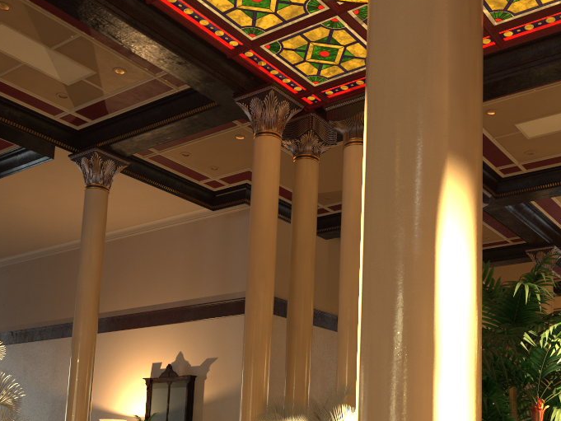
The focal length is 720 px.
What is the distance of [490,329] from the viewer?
2736mm

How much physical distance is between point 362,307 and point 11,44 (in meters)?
8.59

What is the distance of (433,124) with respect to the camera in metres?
2.02

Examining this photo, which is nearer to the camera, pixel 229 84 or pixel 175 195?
pixel 229 84

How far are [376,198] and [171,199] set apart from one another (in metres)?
12.9

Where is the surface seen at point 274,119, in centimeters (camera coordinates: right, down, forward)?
(-8, -111, 945)

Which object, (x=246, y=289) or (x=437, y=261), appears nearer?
(x=437, y=261)

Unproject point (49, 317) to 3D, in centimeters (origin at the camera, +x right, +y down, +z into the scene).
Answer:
(-550, 259, 1759)

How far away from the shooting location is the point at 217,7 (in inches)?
335

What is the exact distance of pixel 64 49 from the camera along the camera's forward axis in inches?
376

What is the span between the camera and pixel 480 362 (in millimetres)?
1899

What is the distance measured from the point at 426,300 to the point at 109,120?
32.5 feet

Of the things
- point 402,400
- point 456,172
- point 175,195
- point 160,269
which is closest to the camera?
point 402,400

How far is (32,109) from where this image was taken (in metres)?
11.0

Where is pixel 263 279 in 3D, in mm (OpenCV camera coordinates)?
(-203, 841, 8786)

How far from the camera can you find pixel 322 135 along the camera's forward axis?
10038mm

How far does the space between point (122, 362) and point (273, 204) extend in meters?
7.89

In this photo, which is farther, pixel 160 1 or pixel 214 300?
pixel 214 300

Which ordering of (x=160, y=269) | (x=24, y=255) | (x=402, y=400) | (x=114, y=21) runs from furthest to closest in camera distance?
1. (x=24, y=255)
2. (x=160, y=269)
3. (x=114, y=21)
4. (x=402, y=400)

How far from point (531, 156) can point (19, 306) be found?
13.0m

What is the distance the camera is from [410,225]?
6.34 ft

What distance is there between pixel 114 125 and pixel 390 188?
9.73 metres

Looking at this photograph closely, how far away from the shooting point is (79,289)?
10962 millimetres
